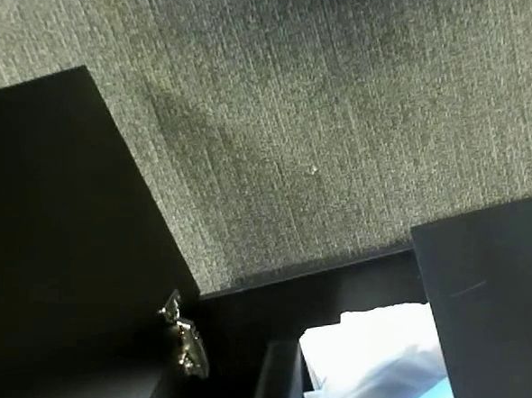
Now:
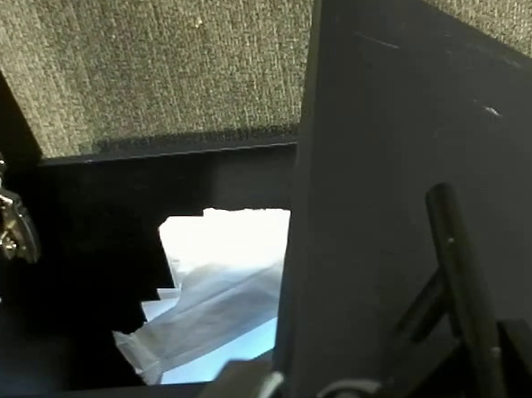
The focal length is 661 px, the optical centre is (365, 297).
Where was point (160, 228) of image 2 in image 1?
[300, 339]
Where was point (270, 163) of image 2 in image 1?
[390, 268]
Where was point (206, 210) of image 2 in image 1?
[343, 314]
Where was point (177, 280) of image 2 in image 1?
[317, 384]
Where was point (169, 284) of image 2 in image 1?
[310, 388]
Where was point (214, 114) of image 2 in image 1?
[330, 242]
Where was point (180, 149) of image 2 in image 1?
[314, 269]
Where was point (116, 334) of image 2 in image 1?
out of view
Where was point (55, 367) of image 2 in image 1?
out of view
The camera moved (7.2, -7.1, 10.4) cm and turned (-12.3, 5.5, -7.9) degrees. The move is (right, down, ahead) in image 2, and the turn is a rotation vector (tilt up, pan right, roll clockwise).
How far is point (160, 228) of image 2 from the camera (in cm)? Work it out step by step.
Match in image 1: (300, 339)
Lens distortion: small
Without the rotation = (300, 339) rotated by (12.3, -5.5, 7.9) degrees = (239, 182)
Parallax in x = 239 - 160 = 79 px
Pixels from centre = 239 - 365 = -126 px
Depth = (focal length * move right - pixels from centre * move ahead) / parallax = (661 * 7.2 - (-126) * 10.4) / 79 = (4759.2 - (-1310.4)) / 79 = 6069.6 / 79 = 76.8 cm
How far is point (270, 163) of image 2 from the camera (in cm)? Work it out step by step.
Match in image 1: (390, 268)
Lens distortion: small
Without the rotation = (390, 268) rotated by (12.3, -5.5, 7.9) degrees = (340, 122)
Parallax in x = 340 - 270 = 70 px
Pixels from centre = 340 - 365 = -25 px
Depth = (focal length * move right - pixels from centre * move ahead) / parallax = (661 * 7.2 - (-25) * 10.4) / 70 = (4759.2 - (-260)) / 70 = 5019.2 / 70 = 71.7 cm
